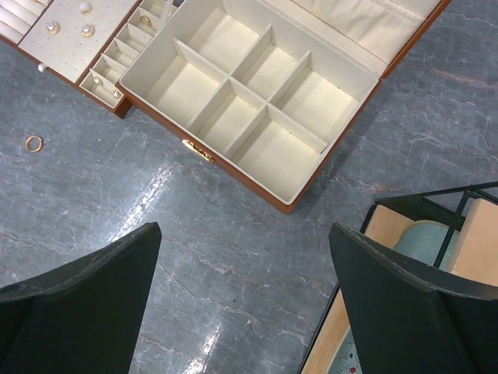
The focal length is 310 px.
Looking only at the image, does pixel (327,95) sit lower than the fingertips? No
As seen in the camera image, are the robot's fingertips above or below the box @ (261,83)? Below
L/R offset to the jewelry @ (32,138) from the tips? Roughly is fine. 265 mm to the left
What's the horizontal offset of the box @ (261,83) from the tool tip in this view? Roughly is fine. 21 mm to the right
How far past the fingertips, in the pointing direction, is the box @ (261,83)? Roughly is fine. About 261 mm
